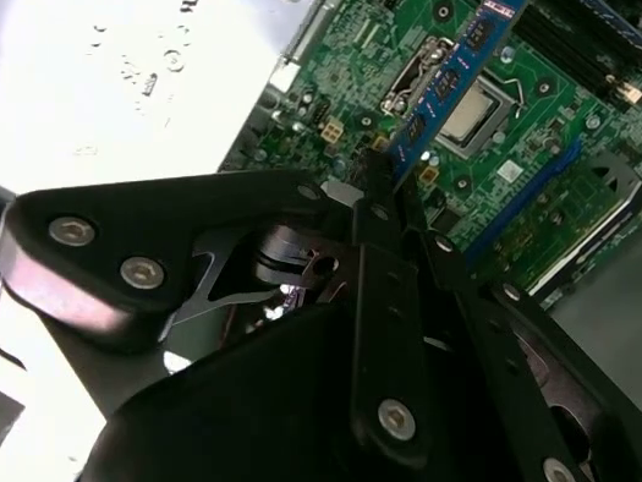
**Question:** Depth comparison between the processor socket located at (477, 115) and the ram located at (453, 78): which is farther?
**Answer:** processor socket

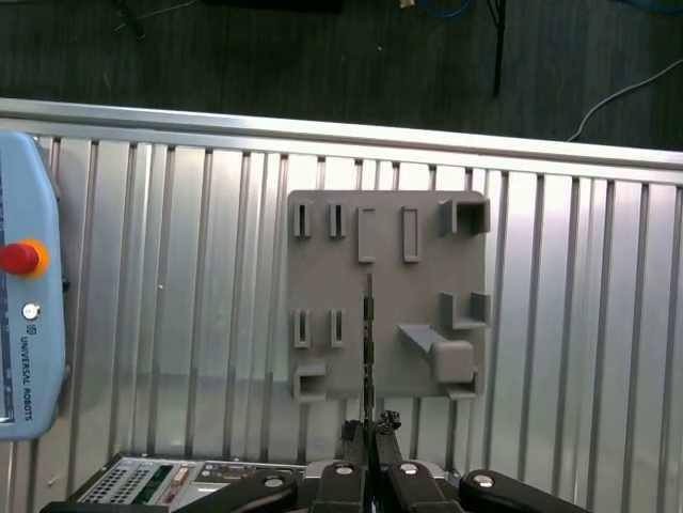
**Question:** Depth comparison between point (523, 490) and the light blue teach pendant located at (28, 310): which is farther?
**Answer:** light blue teach pendant located at (28, 310)

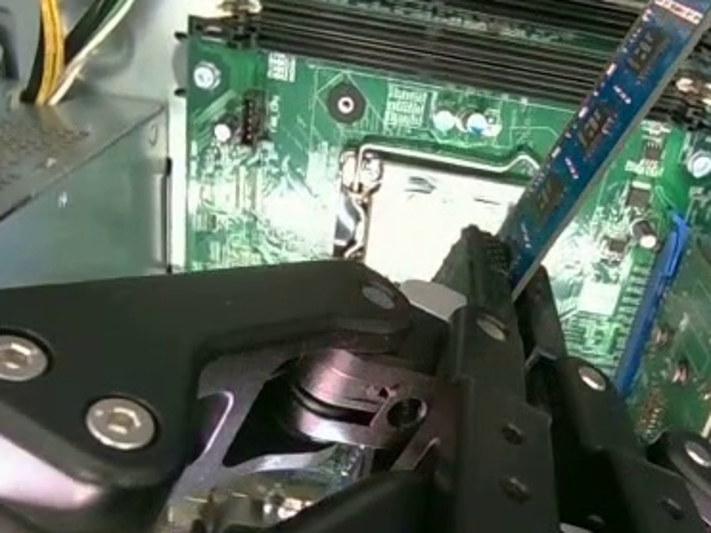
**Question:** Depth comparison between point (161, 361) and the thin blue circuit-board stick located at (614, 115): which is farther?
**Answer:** thin blue circuit-board stick located at (614, 115)

